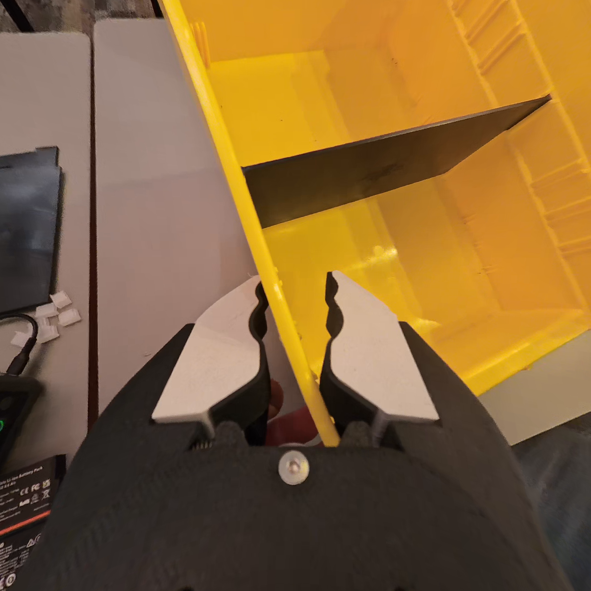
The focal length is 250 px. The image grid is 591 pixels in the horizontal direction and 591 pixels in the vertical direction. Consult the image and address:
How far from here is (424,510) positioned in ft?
0.142

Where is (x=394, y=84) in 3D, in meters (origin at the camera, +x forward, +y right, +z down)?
(0.213, 0.085, -0.181)

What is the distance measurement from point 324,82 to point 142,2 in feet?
8.752

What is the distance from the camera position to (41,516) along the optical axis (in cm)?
17.6

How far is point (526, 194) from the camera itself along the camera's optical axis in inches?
6.83

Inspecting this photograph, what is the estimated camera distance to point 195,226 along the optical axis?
0.931 feet

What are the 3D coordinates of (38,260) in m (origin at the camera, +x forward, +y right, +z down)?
(0.256, -0.265, -0.036)

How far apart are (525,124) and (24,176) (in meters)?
0.491

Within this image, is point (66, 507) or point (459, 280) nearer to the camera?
point (66, 507)

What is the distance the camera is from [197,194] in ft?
0.989

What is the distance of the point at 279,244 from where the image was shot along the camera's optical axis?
0.581ft

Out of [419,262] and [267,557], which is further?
[419,262]

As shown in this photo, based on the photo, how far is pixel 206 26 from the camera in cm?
16.1

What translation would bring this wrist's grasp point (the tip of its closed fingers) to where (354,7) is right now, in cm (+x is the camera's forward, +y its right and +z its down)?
(4.1, 4.3, -20.3)

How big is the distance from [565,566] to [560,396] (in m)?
0.135

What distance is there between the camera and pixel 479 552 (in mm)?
39

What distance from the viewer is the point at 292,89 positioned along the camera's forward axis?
192 mm

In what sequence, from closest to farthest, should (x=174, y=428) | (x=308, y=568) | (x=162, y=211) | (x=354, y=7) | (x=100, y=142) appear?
(x=308, y=568) < (x=174, y=428) < (x=354, y=7) < (x=162, y=211) < (x=100, y=142)

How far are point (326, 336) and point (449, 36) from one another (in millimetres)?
235

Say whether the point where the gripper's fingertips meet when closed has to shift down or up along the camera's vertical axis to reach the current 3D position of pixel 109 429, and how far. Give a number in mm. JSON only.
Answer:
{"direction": "down", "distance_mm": 42}

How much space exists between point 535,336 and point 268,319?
20.4 cm

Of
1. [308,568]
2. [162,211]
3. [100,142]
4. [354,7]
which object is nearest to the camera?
[308,568]

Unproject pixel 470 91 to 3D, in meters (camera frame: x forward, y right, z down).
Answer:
(0.180, 0.127, -0.148)

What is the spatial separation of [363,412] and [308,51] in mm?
262

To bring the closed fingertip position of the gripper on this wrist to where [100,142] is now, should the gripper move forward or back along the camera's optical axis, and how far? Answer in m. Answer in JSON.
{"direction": "forward", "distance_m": 0.172}

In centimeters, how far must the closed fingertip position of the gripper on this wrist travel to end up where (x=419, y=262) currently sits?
11.6
